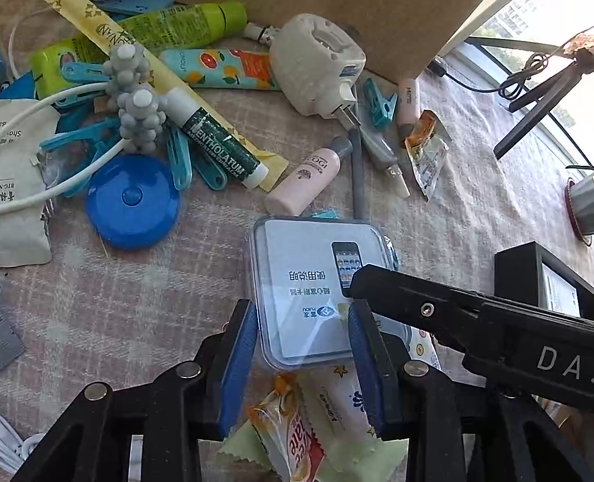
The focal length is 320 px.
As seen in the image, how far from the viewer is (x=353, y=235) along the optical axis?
0.507ft

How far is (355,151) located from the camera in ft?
0.69

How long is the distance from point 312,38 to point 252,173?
0.295 feet

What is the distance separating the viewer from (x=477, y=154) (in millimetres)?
296

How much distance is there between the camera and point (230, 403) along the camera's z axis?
2.99 inches

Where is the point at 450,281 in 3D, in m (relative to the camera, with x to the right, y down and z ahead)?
(0.118, 0.032, 0.226)

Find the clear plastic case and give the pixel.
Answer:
[318, 290]

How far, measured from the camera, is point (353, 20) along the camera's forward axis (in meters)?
0.21

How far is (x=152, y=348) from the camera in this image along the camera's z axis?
0.14 meters

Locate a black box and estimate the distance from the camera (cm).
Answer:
(546, 282), 22.6 cm

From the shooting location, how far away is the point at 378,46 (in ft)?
0.75

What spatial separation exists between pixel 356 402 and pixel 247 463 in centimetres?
6.9

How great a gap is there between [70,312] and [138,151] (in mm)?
89

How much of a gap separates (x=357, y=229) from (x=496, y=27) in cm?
38.7

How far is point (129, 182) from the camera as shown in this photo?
0.14m

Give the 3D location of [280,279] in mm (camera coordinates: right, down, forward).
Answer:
(-7, 16, 132)

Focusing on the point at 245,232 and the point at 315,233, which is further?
the point at 245,232

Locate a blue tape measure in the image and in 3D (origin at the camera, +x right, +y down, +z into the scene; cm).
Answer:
[132, 200], at (-8.0, -1.9, 14.0)

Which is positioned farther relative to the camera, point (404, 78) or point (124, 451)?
point (404, 78)

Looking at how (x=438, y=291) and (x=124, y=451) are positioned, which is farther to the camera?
(x=438, y=291)

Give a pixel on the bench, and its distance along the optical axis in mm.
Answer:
[112,303], 137 mm
